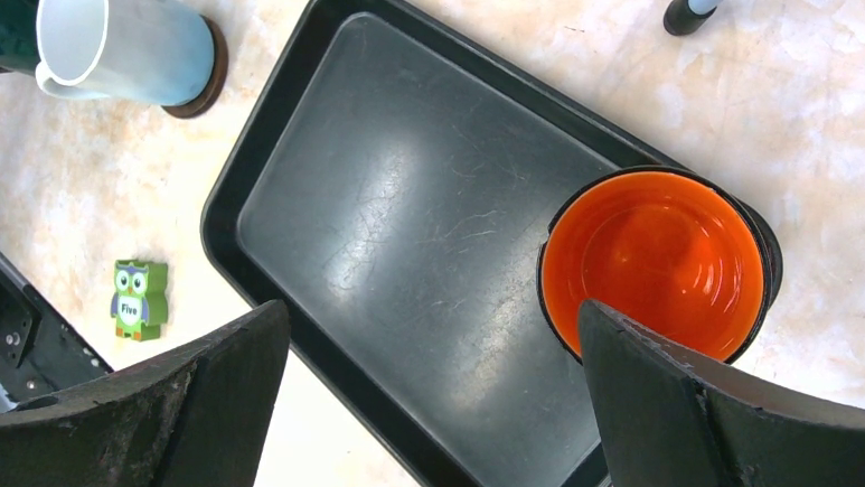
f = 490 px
Between saying the white mug is on the photo's right and saying it is on the photo's left, which is accurate, the second or the first?
A) the second
B) the first
A
To get the white mug out of the picture by the longest sideways route, do I slide it left or right?
A) right
B) left
A
